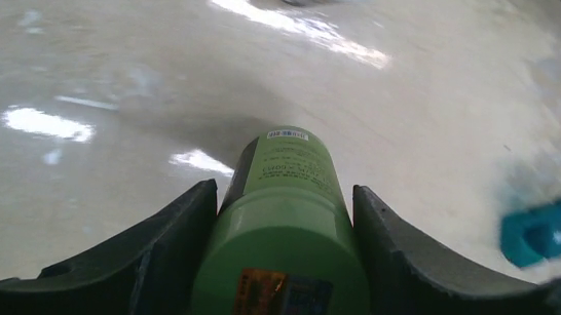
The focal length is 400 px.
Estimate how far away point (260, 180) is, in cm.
12.8
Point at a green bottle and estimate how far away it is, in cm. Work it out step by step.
Position in the image: (281, 290)
Edge pixels: (208, 245), (356, 245)
Size in pixels = 356 − 208 = 148 px
True size ≈ 3.8 cm
Distance from the camera = focal length × true size / size in pixels = 400 × 3.8 / 148 = 10.3 cm
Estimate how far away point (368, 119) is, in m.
0.259
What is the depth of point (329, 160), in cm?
16.8
